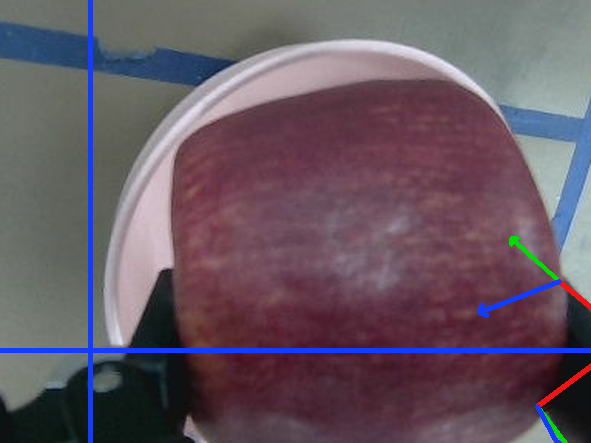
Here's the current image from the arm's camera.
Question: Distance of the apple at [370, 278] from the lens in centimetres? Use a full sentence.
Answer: The apple at [370, 278] lies at roughly 12.0 centimetres from the camera.

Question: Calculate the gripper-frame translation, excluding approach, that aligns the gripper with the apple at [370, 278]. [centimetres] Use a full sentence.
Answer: Depth aside, aligning with the apple at [370, 278] needs a move of 0.0 centimetres right and 2.1 centimetres up.

